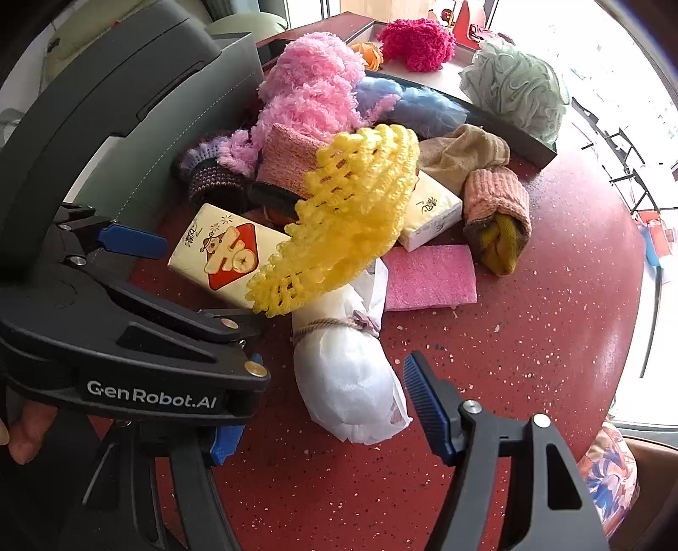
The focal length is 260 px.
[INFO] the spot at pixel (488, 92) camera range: 0.211 m
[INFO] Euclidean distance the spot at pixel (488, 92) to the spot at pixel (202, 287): 0.385 m
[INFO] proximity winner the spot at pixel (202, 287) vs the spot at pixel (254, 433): the spot at pixel (202, 287)
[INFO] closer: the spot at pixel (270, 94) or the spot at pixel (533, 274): the spot at pixel (270, 94)
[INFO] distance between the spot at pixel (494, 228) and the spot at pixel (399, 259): 0.102 m
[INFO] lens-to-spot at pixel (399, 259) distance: 0.223 m
